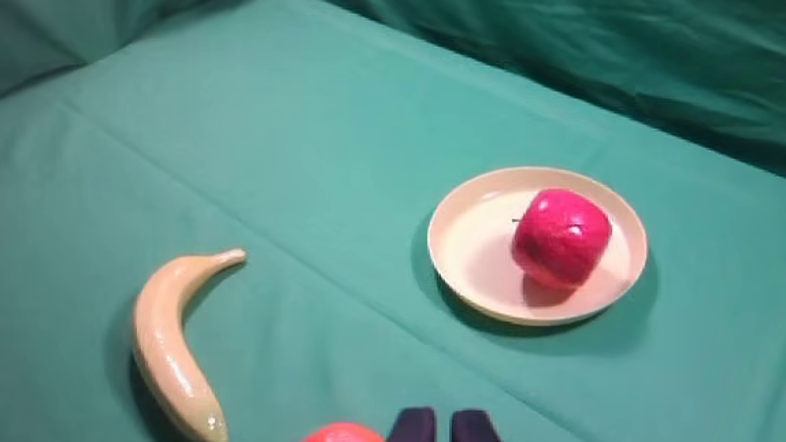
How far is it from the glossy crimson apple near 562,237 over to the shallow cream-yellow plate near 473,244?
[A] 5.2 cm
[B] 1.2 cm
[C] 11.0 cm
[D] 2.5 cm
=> C
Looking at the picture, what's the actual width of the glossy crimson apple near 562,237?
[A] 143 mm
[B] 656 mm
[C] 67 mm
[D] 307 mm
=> C
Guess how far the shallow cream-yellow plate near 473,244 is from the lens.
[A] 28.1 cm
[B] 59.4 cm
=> B
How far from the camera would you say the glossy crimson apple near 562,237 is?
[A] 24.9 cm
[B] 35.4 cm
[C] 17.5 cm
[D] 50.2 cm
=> D
